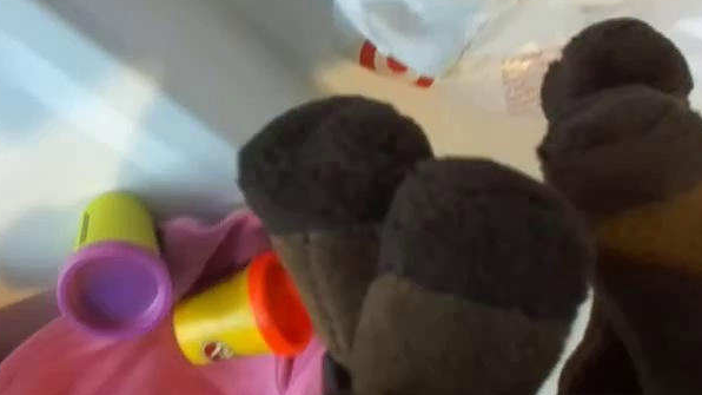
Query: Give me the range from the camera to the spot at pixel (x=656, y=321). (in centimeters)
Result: 15.2
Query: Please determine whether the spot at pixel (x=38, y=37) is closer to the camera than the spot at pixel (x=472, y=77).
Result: Yes.
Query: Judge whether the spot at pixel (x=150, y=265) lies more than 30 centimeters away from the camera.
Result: Yes.
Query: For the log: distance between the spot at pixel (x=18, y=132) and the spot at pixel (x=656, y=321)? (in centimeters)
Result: 30.9
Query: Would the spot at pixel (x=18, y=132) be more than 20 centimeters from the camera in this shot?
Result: Yes.
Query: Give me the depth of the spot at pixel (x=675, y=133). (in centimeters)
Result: 15.1
